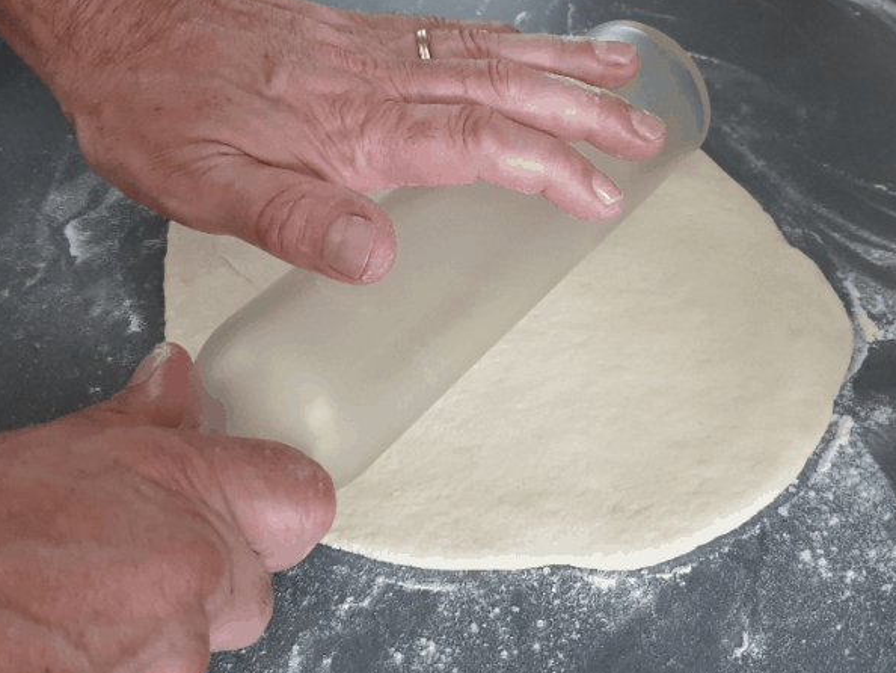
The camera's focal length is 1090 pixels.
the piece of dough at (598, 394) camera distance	369 millimeters.
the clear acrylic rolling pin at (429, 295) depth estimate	321 millimeters.
